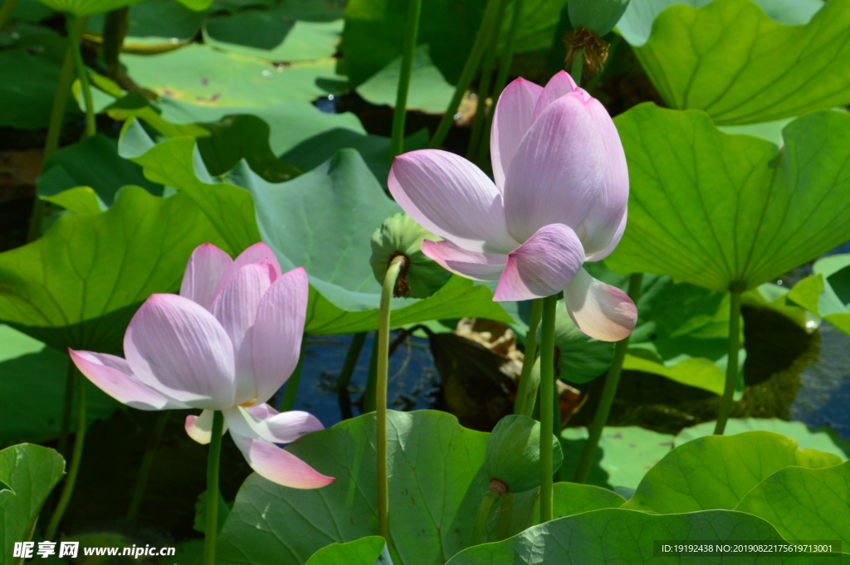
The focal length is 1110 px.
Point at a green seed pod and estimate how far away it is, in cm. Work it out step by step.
Pixel: (411, 248)
Opposite edges: (383, 221), (430, 294)
Span in pixels = sqrt((430 - 383)**2 + (294 - 221)**2) = 87 px
True span ~ 7.7 cm
Distance = focal length * true span / span in pixels = 1110 * 7.7 / 87 = 98.2 cm
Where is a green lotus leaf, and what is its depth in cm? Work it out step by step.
Pixel: (720, 470)
Opposite edges: (623, 504), (839, 457)
Span in pixels = sqrt((839 - 623)**2 + (504 - 457)**2) = 221 px
True span ~ 21.4 cm
Distance = focal length * true span / span in pixels = 1110 * 21.4 / 221 = 107.5 cm
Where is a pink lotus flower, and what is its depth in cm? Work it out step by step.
Pixel: (531, 204)
Opposite edges: (490, 135), (631, 328)
Span in pixels = sqrt((631 - 490)**2 + (328 - 135)**2) = 239 px
True span ~ 18.2 cm
Distance = focal length * true span / span in pixels = 1110 * 18.2 / 239 = 84.5 cm
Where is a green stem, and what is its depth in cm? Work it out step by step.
Pixel: (383, 395)
Opposite edges: (388, 543), (395, 257)
Span in pixels = sqrt((395 - 388)**2 + (543 - 257)**2) = 286 px
True span ~ 25.0 cm
Distance = focal length * true span / span in pixels = 1110 * 25.0 / 286 = 97.0 cm
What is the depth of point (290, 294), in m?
0.920
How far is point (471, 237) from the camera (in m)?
0.862
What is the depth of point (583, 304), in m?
0.858
